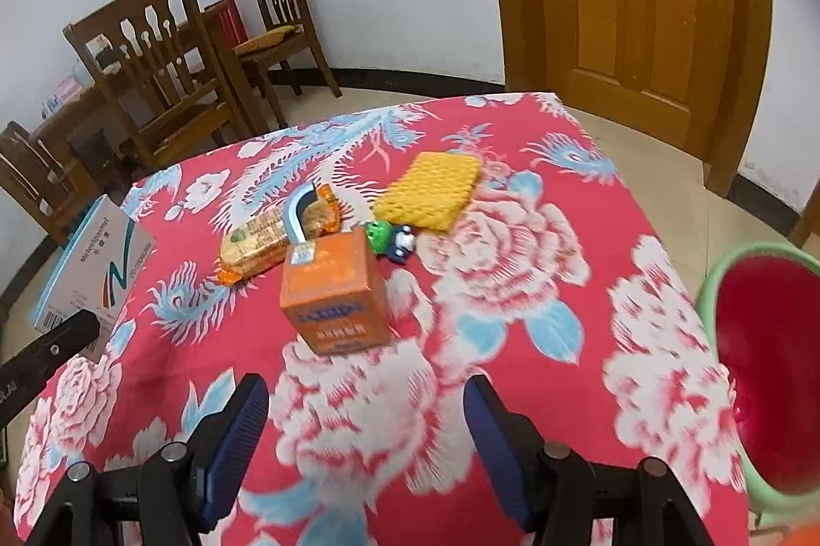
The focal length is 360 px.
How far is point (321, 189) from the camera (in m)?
0.278
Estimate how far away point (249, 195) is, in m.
0.328
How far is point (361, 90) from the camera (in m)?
1.730
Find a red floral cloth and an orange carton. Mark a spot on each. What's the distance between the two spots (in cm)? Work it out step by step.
Red floral cloth: at (366, 534), depth ~ 14.0 cm
Orange carton: at (334, 302), depth ~ 16.6 cm
Gap in the image plane ~ 11.0 cm
Depth gap = 16.6 - 14.0 = 2.6 cm
Straight-line distance = sqrt(gap in the image plane**2 + depth gap**2) = sqrt(11.0**2 + 2.6**2) = 11.3 cm
